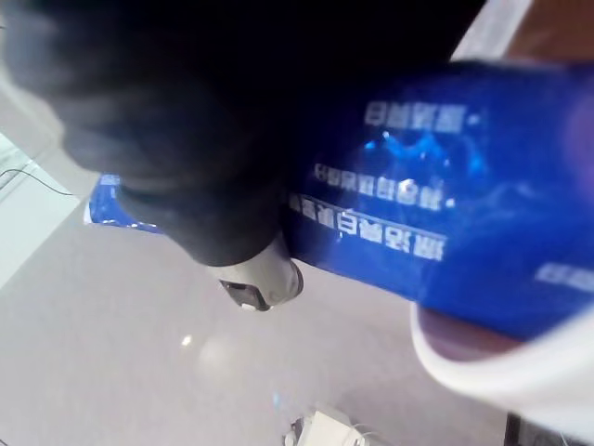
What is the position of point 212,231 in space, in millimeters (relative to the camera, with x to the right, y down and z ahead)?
(-18, 0, 67)

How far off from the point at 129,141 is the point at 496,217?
71 millimetres

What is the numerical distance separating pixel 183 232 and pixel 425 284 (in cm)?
6.0

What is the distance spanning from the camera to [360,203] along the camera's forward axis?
0.226 feet

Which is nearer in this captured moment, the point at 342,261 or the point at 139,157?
the point at 139,157

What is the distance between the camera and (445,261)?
0.063 metres

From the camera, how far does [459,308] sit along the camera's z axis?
2.60 inches

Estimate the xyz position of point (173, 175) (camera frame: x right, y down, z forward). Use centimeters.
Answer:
(-2.3, -1.1, 5.7)

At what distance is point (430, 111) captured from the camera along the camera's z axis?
0.185 ft

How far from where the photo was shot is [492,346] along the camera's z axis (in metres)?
0.063

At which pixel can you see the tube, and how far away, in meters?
(445,233), 0.061 meters

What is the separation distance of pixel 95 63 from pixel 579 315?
9.4 centimetres

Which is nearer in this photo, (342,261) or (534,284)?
(534,284)

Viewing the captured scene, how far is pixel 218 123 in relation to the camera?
0.053 metres

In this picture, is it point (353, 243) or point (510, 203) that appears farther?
point (353, 243)

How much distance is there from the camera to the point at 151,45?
0.140 ft

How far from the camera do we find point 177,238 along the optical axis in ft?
0.231

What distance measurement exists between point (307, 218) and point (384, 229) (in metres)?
0.021
